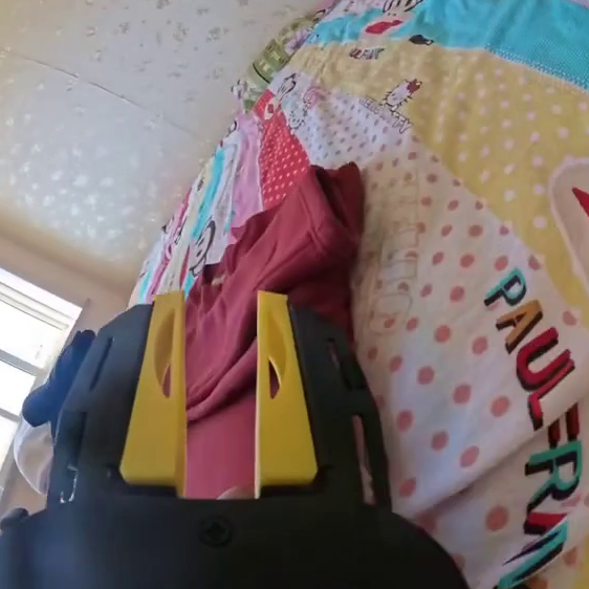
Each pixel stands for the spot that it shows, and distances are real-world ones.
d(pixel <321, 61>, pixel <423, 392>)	31 inches.
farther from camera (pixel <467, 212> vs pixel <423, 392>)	Pixel <467, 212>.
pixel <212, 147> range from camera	57 inches.
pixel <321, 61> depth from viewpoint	24 inches.
